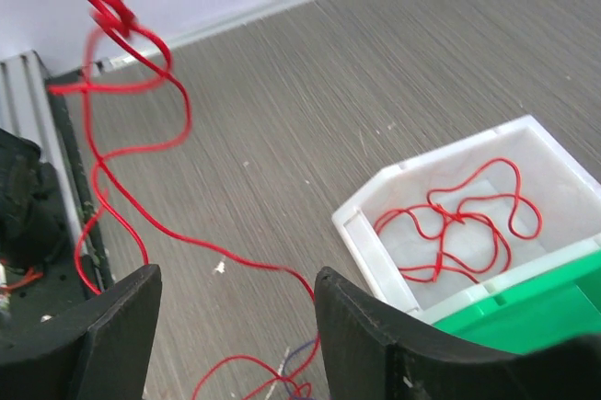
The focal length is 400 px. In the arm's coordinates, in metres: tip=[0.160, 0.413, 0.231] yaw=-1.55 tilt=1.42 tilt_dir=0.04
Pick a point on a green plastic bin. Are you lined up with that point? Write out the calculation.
Green plastic bin: pixel (576, 301)
Going straight down, the gripper lands at: (260, 378)
Offset right in the image ≈ 0.268 m
Offset up in the image ≈ 0.055 m
Image right, in the arm's axes = (cos(yaw), sin(yaw)) = (cos(-1.55), sin(-1.55)) = (0.021, -1.000)
Image up, in the arm's axes = (-sin(yaw), cos(yaw)) = (1.000, 0.021)
Move = offset right · image right + offset up · image up = 0.268 · (0.021, -1.000) + 0.055 · (1.000, 0.021) = (0.061, -0.267) m
Goal = tip + move = (0.160, 0.413) + (0.061, -0.267) = (0.221, 0.146) m
Distance to move = √(0.061² + (-0.267)²) = 0.274 m
Lined up (within 0.02 m)? 0.274 ≥ 0.02, so no
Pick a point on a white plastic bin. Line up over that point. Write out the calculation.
White plastic bin: pixel (587, 221)
Going straight down, the gripper lands at: (260, 378)
Offset right in the image ≈ 0.258 m
Offset up in the image ≈ 0.099 m
Image right, in the arm's axes = (cos(yaw), sin(yaw)) = (cos(-1.55), sin(-1.55)) = (0.021, -1.000)
Image up, in the arm's axes = (-sin(yaw), cos(yaw)) = (1.000, 0.021)
Move = offset right · image right + offset up · image up = 0.258 · (0.021, -1.000) + 0.099 · (1.000, 0.021) = (0.104, -0.256) m
Goal = tip + move = (0.160, 0.413) + (0.104, -0.256) = (0.264, 0.157) m
Distance to move = √(0.104² + (-0.256)²) = 0.276 m
Lined up to begin with (within 0.02 m)? 0.276 ≥ 0.02, so no
